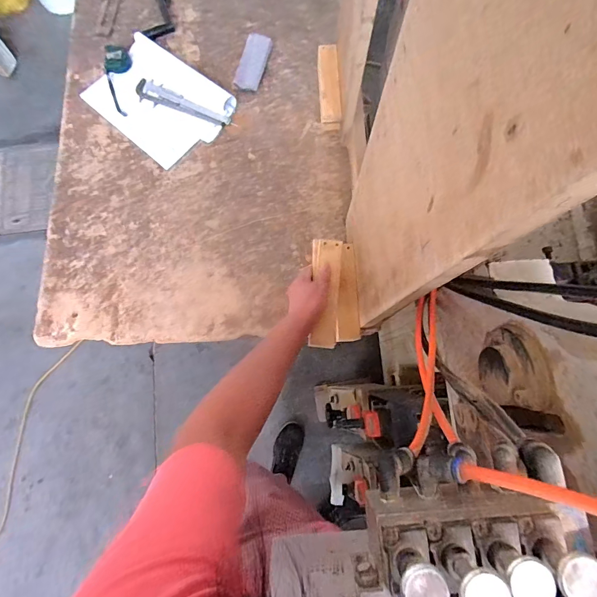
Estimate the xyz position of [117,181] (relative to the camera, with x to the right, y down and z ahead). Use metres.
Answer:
(-0.418, -0.271, 0.810)

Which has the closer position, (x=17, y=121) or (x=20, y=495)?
(x=20, y=495)

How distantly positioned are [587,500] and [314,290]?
409 mm

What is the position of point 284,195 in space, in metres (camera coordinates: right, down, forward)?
(-0.031, -0.233, 0.791)

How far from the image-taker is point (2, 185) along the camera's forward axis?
161.1 cm

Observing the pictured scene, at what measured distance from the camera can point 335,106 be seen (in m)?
0.752

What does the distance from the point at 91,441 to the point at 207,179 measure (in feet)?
3.650

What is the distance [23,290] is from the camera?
1.481 metres

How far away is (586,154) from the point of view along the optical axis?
130mm

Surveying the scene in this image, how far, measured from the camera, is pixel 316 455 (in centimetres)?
123.7

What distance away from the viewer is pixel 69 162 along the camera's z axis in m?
0.821

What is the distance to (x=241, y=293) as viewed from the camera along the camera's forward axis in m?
0.744

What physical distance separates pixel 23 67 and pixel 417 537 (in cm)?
234.8

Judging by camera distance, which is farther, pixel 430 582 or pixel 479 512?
pixel 479 512

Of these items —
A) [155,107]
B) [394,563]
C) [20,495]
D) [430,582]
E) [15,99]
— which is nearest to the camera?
[430,582]

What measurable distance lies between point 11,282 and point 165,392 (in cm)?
86.8

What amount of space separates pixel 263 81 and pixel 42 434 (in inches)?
55.15

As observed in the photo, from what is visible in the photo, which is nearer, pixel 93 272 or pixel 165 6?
pixel 93 272

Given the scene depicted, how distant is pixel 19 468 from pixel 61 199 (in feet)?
3.417

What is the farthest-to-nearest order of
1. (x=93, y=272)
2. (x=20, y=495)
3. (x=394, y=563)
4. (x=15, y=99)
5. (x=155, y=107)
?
(x=15, y=99)
(x=20, y=495)
(x=155, y=107)
(x=93, y=272)
(x=394, y=563)

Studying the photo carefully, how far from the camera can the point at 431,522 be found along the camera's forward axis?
6.56 inches

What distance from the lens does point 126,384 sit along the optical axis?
1.369 m

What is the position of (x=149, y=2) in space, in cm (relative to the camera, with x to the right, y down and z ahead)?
(-37.1, -73.9, 87.7)
